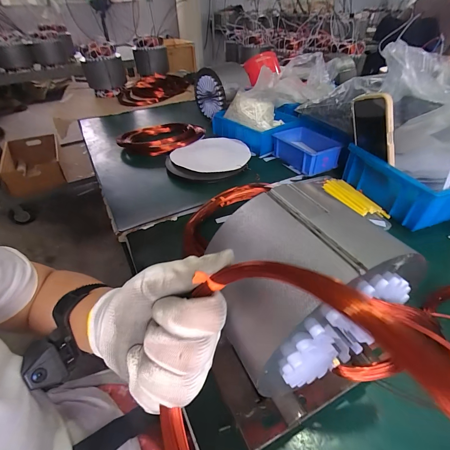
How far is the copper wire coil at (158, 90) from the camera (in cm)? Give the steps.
Edge pixels: (117, 98), (191, 80)
Physical span ≈ 32.0 cm
Apparent span = √((191 - 117)² + (98 - 80)²) = 76 px
Focal length ≈ 270 px
Distance from the camera = focal length × physical span / apparent span = 270 × 32.0 / 76 = 113.7 cm
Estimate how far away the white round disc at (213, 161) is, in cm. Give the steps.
Edge pixels: (166, 159), (250, 159)
Physical span ≈ 20.5 cm
Apparent span = 250 - 166 = 84 px
Distance from the camera = focal length × physical span / apparent span = 270 × 20.5 / 84 = 65.9 cm
